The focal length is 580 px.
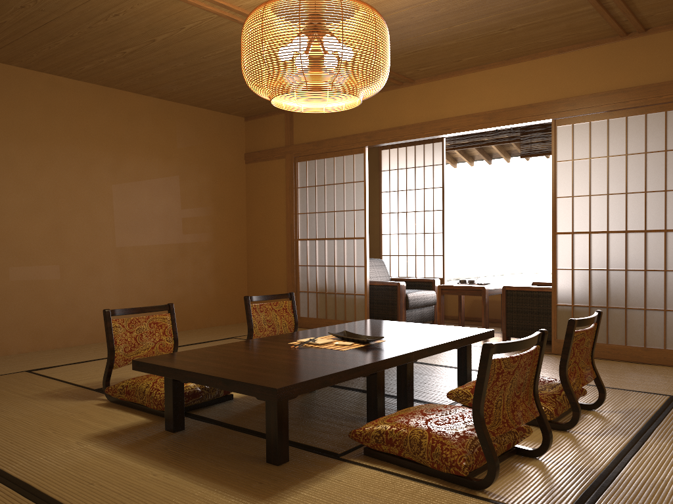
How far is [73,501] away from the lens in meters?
2.07

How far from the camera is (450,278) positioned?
982 cm

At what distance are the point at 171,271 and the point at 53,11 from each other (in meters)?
2.99

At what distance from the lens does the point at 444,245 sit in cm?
731

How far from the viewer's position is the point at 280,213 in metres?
6.76

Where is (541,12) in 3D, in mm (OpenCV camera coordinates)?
(1408, -1727, 3995)

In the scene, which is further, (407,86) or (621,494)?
(407,86)

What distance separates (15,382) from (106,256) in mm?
1965

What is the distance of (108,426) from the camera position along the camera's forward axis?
9.69ft

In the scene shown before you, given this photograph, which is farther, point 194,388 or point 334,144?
point 334,144

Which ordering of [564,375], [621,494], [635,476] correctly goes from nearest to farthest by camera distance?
[621,494], [635,476], [564,375]

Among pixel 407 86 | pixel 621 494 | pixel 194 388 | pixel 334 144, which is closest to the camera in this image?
pixel 621 494

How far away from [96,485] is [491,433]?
1.50 metres

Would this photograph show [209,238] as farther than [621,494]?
Yes

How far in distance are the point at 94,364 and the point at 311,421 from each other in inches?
93.3

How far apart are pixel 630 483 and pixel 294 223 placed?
489cm

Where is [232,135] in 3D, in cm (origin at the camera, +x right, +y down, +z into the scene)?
(-124, -153, 696)

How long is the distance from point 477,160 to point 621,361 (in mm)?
5040

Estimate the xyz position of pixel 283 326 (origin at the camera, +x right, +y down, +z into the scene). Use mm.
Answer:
(-414, 493, 4564)

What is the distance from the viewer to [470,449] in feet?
7.31

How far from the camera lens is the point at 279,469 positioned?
2349 mm

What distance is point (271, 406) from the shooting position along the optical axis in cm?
240

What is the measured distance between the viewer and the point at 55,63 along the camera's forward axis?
4.99 metres
